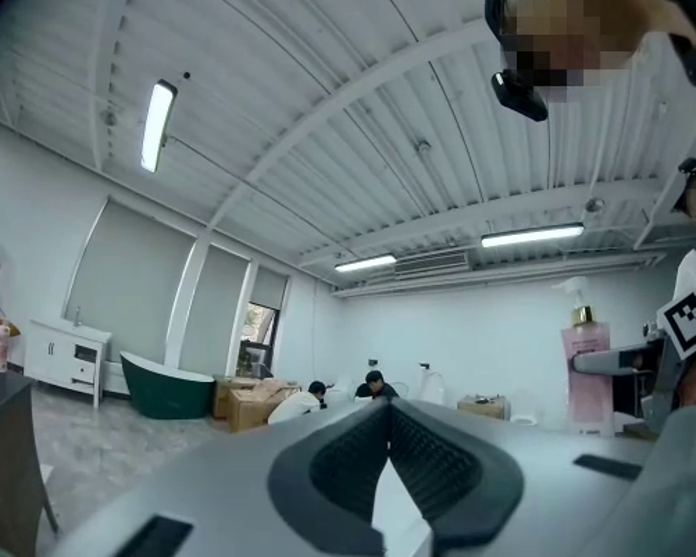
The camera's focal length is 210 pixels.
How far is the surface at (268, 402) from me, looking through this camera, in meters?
2.30
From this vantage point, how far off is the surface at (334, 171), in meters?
2.11
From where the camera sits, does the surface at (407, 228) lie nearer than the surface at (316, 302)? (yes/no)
Yes.
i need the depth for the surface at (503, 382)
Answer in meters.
2.44
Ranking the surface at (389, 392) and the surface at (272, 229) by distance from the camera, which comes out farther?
surface at (272, 229)
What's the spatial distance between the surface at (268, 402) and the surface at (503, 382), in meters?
3.37
